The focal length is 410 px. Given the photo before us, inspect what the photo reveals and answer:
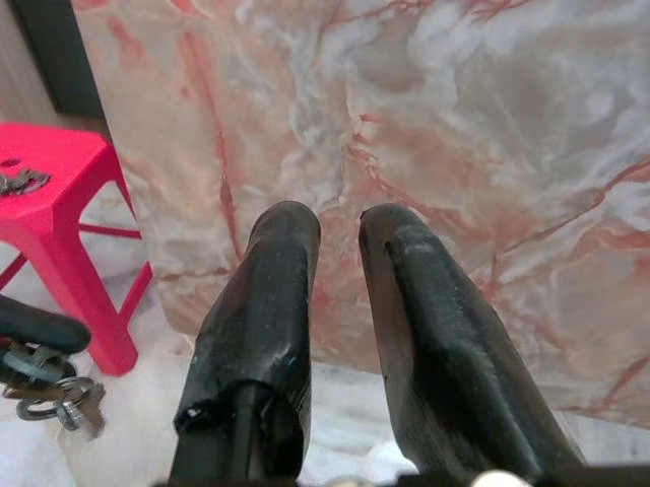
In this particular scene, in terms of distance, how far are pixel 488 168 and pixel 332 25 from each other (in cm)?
19.0

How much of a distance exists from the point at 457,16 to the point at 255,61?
179 millimetres

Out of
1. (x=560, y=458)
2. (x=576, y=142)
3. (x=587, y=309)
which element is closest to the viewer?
(x=560, y=458)

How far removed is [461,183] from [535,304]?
173mm

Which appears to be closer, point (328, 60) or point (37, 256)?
point (328, 60)

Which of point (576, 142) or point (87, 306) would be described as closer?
point (576, 142)

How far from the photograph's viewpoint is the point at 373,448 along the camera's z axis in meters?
0.754

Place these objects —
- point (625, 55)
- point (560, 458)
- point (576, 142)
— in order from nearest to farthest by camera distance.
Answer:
point (560, 458) → point (625, 55) → point (576, 142)

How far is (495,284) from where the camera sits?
1.482ft

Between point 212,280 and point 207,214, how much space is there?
11.4 centimetres

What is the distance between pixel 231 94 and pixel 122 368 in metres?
0.664

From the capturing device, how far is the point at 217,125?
42.8 cm

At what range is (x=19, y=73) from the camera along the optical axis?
1.027 m

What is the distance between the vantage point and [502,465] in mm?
65

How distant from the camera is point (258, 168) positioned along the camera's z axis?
0.446m

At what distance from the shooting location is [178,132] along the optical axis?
44.5 cm

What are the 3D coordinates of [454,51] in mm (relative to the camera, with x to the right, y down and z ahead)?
(108, -154, 334)

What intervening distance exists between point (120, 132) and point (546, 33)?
0.433m

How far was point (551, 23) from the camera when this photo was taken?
1.013 feet

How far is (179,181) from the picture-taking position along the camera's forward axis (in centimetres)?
48.4

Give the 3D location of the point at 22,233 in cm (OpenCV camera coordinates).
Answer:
(-43.2, -0.6, 58.7)

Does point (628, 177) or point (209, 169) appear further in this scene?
point (209, 169)

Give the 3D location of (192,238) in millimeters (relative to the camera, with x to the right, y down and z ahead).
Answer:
(-171, 1, 535)
